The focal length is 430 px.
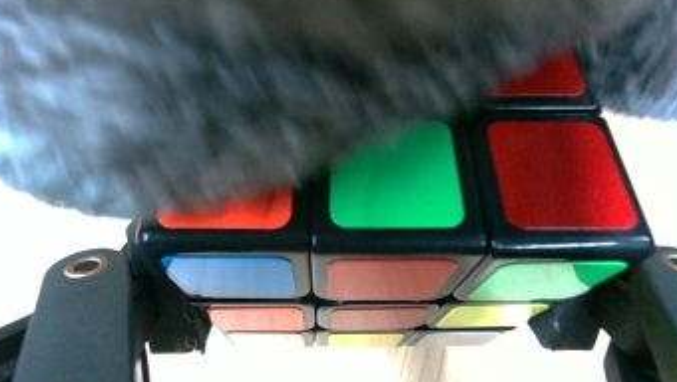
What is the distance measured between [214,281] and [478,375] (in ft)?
0.32

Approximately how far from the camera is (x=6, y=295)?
16.7cm

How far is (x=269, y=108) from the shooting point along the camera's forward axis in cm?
6.1

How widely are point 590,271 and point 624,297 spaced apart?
12 millimetres

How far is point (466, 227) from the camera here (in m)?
0.06

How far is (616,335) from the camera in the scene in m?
0.07

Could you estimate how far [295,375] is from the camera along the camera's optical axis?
14.0 cm

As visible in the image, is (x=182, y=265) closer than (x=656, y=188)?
Yes

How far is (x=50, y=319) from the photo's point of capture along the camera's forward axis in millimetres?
60

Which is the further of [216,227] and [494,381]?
[494,381]

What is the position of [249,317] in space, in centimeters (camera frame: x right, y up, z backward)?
(-1.8, -2.6, -8.8)

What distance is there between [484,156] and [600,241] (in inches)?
0.81

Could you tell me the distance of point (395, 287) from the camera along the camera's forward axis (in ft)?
0.24

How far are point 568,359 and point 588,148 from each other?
89 millimetres

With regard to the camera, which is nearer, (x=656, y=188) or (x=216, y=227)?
(x=216, y=227)

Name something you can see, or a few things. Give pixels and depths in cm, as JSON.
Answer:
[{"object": "puzzle cube", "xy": [393, 231], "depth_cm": 6.3}, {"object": "grey fluffy cloth", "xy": [253, 64], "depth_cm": 5.8}]

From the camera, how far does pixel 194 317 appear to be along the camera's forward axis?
0.08m

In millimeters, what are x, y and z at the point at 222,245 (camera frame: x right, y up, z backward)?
(-17, -8, -63)
